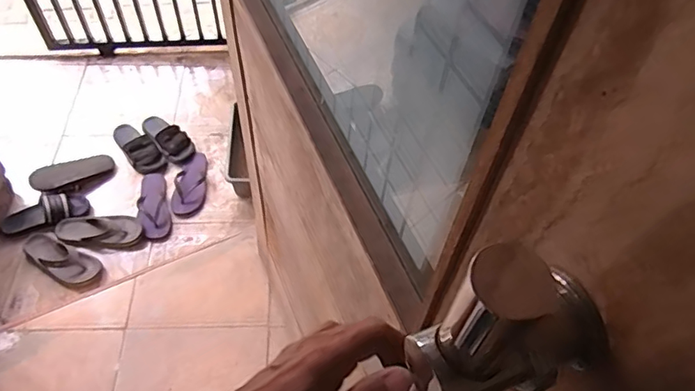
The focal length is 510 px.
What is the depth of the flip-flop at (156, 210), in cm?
175.4
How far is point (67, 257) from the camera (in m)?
1.583
